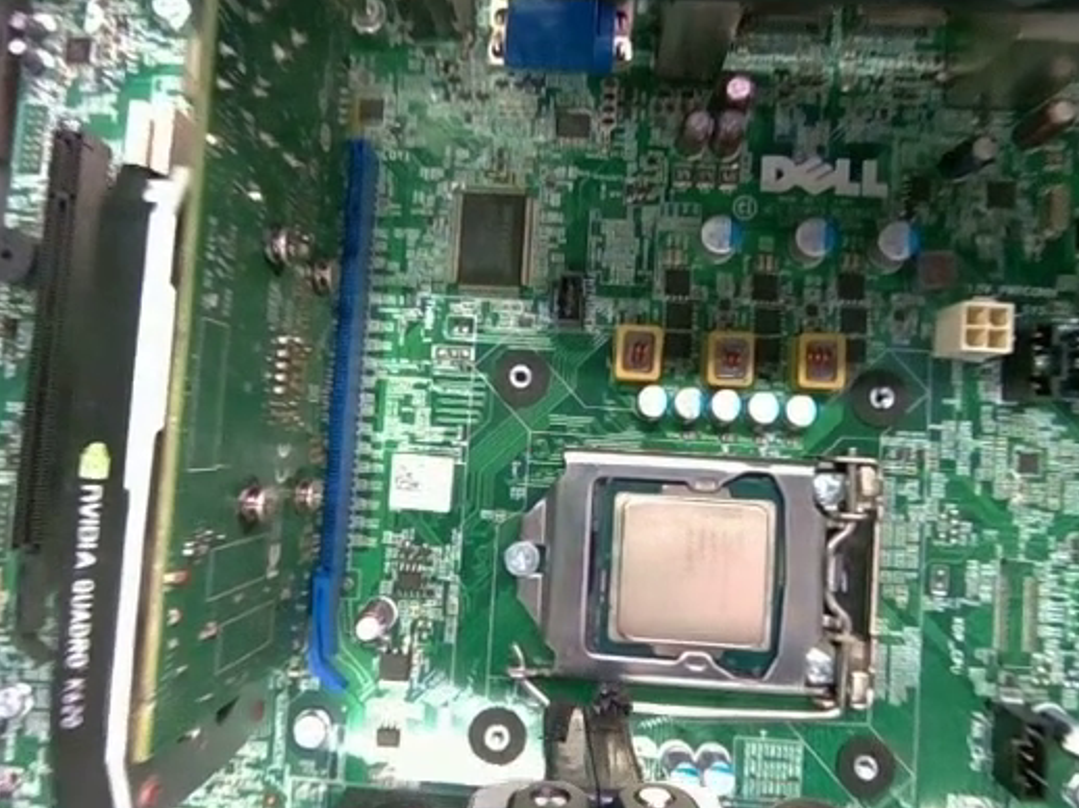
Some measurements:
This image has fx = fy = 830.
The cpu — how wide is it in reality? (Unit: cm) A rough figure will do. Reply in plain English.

That'd be about 3 centimetres.

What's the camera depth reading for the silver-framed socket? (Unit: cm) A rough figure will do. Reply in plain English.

17 centimetres.

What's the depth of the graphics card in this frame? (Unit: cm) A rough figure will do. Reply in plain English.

Around 11 centimetres.

